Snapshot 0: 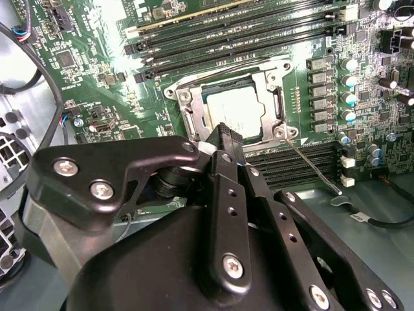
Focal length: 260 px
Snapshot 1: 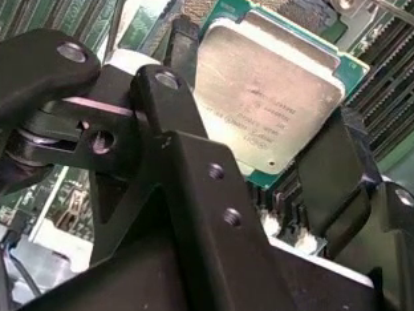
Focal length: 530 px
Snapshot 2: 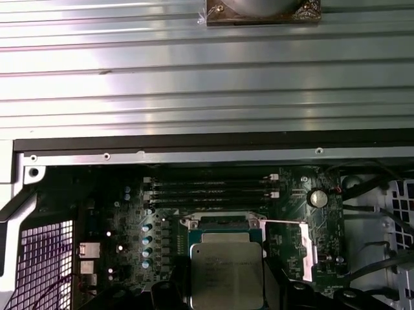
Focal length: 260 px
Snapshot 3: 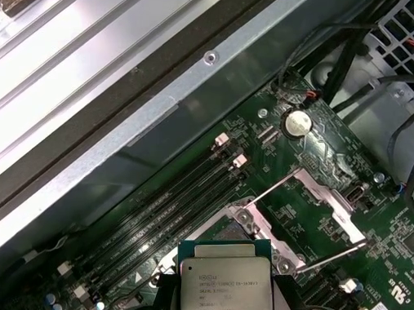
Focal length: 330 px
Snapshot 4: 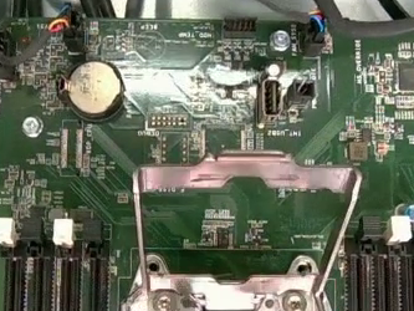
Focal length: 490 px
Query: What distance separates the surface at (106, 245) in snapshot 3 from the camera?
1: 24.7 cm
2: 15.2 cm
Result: 1
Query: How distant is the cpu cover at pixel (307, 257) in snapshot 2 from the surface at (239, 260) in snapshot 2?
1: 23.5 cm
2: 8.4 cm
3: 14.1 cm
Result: 3
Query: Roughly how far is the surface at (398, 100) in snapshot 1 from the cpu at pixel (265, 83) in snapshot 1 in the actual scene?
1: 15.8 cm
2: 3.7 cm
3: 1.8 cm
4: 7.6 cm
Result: 4
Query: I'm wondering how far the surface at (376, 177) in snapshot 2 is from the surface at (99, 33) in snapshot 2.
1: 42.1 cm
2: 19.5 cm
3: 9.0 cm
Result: 1
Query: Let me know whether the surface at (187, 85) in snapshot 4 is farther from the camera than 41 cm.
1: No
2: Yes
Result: 1
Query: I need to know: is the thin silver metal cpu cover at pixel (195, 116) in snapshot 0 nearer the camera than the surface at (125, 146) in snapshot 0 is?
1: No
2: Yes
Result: 1
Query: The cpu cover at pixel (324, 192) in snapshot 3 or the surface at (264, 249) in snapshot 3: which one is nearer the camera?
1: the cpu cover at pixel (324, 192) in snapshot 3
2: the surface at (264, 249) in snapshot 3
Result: 2
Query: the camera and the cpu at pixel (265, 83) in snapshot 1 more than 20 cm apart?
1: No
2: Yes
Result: 1
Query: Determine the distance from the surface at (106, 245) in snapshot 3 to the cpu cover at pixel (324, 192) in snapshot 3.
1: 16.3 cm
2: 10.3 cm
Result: 1
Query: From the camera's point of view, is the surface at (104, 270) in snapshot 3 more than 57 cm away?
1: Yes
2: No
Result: 2
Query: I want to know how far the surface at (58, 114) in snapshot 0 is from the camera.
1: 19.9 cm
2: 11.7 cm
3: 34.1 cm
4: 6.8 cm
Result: 1
